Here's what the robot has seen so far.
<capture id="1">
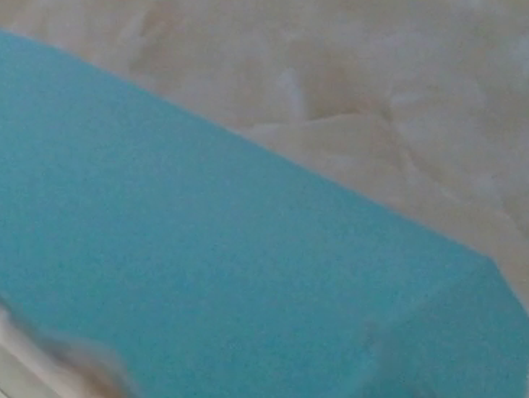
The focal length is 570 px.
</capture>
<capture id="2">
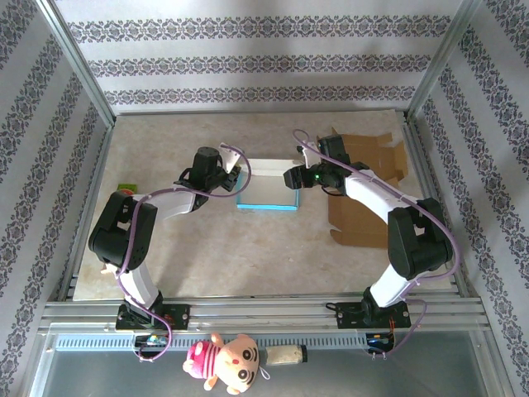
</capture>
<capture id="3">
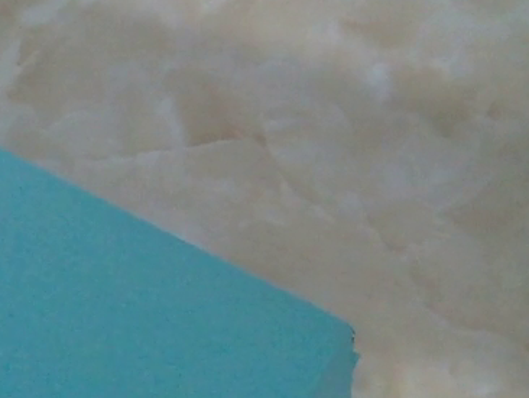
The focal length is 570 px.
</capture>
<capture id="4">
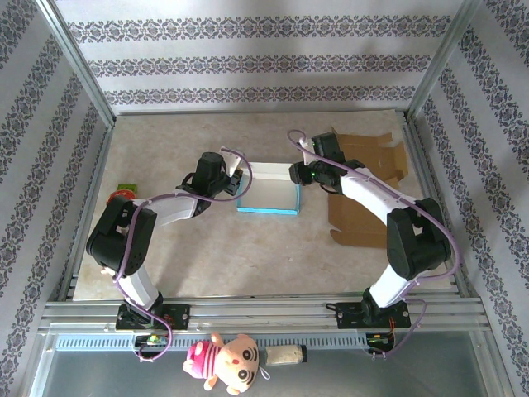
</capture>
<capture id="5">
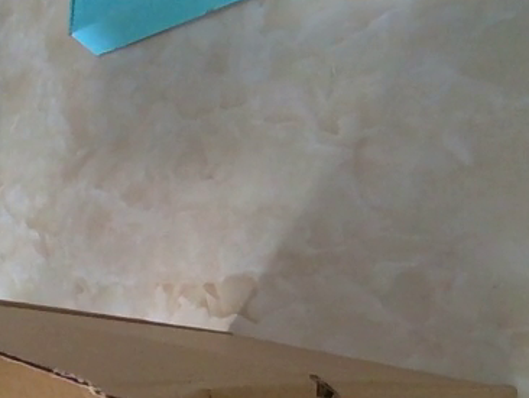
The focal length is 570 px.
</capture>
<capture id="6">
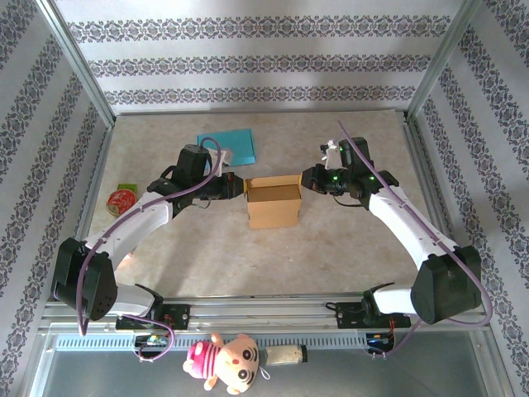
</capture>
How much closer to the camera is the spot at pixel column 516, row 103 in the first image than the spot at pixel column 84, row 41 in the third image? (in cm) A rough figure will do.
4
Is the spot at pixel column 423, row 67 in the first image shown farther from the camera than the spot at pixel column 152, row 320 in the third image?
yes
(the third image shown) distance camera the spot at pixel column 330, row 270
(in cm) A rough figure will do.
21
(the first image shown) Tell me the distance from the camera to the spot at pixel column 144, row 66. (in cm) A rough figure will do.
26
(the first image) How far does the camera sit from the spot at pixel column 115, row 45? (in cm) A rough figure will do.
27
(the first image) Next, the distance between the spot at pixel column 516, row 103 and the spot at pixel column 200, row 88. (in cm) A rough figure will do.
12
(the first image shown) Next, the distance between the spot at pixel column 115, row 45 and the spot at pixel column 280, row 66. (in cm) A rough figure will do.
8
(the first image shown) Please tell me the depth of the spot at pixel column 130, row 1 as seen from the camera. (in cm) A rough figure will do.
28
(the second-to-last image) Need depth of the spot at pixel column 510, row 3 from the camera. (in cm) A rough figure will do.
27
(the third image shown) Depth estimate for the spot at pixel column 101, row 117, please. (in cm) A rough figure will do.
24
